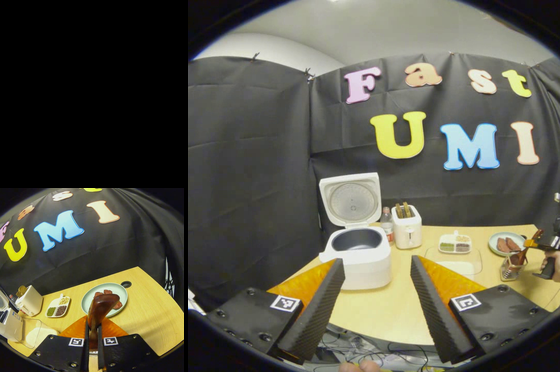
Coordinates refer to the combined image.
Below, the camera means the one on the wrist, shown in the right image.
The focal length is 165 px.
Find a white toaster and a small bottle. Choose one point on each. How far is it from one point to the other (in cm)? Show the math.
White toaster: at (406, 231), depth ~ 76.1 cm
Small bottle: at (386, 221), depth ~ 82.1 cm
Gap in the image plane ~ 10.3 cm
Depth gap = 82.1 - 76.1 = 6.0 cm
Total distance = sqrt(gap in the image plane**2 + depth gap**2) = sqrt(10.3**2 + 6.0**2) = 11.9 cm
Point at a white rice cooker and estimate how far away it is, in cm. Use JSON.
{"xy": [358, 254], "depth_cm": 50.2}
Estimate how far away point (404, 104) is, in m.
0.945
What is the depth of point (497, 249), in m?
0.583
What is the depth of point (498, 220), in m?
0.887
